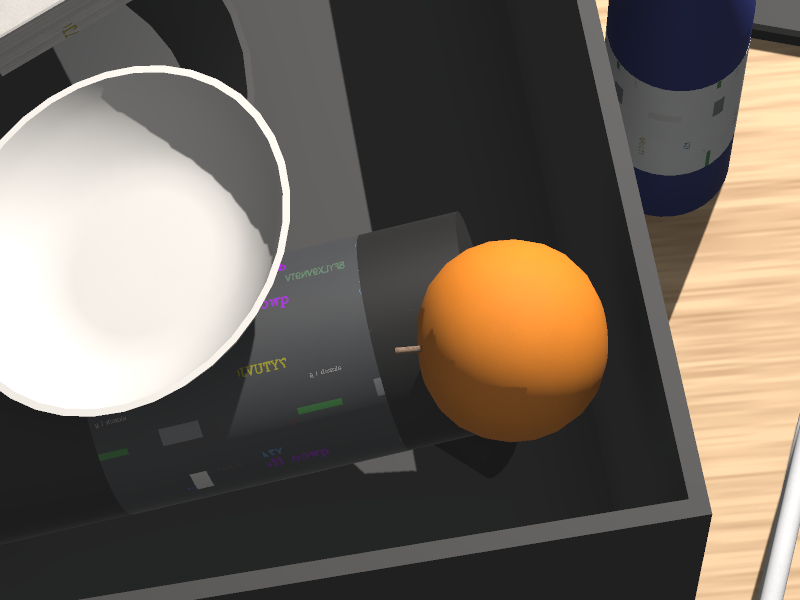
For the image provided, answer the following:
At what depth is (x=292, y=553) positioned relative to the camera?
1352 mm

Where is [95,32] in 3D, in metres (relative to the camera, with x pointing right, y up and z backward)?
(-0.139, 0.122, -1.457)

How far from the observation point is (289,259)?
1258 millimetres

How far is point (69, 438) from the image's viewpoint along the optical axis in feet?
4.079

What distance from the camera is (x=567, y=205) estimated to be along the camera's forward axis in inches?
53.23

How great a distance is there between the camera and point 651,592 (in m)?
1.189

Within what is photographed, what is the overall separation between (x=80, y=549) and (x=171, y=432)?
13.4cm

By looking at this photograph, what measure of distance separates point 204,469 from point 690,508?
21.8 cm

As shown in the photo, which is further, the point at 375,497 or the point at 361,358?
the point at 375,497

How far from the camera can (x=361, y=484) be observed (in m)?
1.365

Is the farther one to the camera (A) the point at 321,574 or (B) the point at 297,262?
(B) the point at 297,262

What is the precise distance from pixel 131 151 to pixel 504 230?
21.3 centimetres

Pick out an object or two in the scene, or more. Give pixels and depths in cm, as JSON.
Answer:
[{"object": "bowl", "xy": [133, 237], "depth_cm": 125.8}]

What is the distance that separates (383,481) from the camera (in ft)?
4.481

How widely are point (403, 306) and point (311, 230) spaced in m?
0.196

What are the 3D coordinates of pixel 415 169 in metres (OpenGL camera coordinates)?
(0.007, 0.058, -1.429)

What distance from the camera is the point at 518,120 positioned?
1.439 m

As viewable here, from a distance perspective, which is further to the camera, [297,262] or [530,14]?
[530,14]
